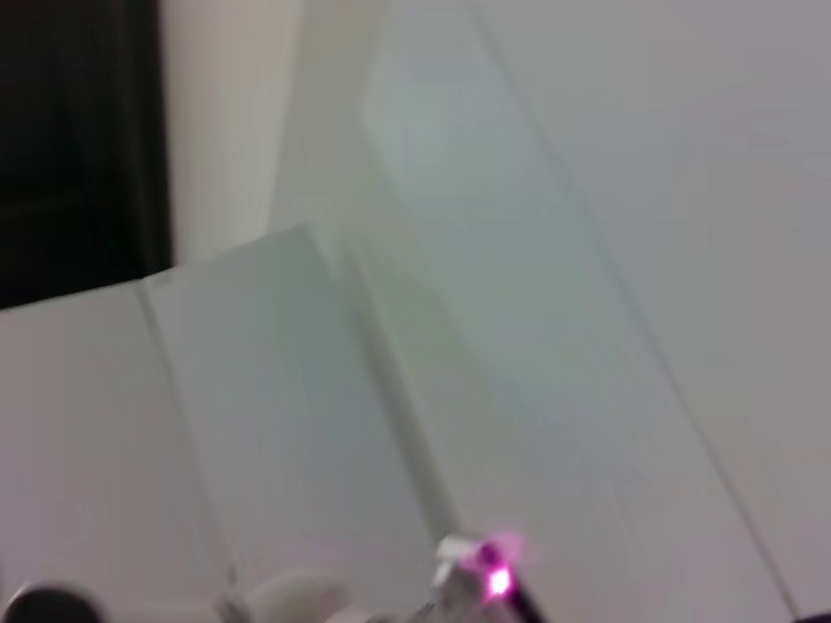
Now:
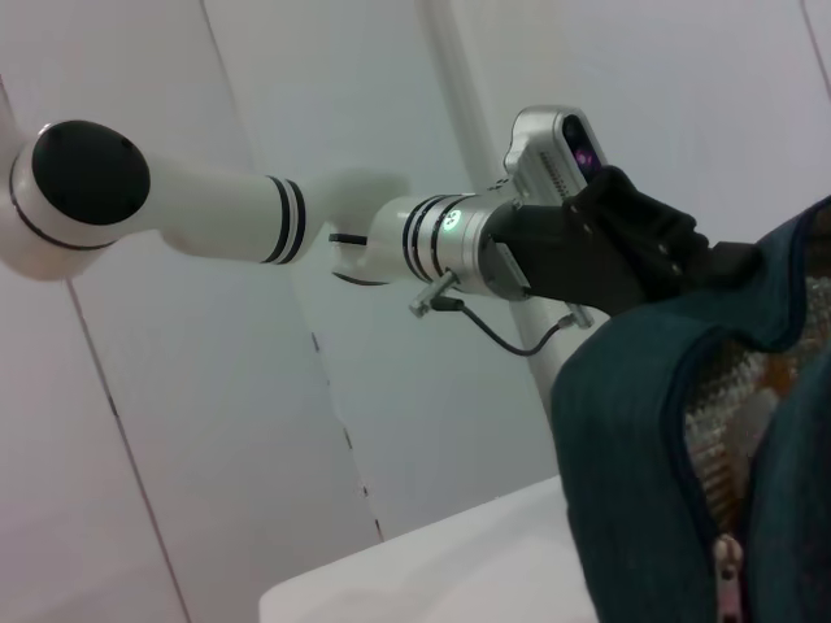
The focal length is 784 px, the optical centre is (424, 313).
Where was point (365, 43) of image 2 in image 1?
[322, 385]
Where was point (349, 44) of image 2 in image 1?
[308, 387]
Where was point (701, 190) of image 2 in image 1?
[633, 540]
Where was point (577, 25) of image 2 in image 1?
[506, 384]
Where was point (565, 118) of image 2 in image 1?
[482, 548]
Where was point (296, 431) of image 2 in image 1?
out of view
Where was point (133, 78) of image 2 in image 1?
[102, 427]
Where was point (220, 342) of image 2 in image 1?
out of view
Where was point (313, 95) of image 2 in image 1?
[274, 433]
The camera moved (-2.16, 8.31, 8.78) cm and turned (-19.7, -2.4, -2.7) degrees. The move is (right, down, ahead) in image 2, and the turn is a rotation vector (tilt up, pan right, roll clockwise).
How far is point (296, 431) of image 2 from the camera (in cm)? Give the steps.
Match in image 1: out of view, so can't triangulate
Depth by eye ≈ 157.8 cm
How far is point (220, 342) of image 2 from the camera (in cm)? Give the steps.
Match in image 1: out of view, so can't triangulate
Depth by eye ≈ 155.6 cm
